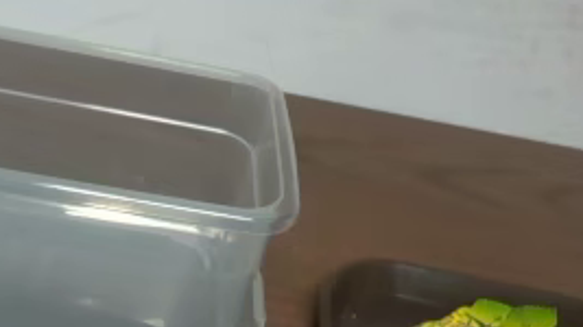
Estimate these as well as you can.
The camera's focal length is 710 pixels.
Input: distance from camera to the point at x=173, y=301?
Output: 283 mm.
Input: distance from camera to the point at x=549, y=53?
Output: 626 mm.
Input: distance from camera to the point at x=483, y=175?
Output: 571 mm.
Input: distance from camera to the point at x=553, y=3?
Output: 605 mm.
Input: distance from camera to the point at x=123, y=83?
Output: 352 mm.
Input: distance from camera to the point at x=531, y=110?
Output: 650 mm.
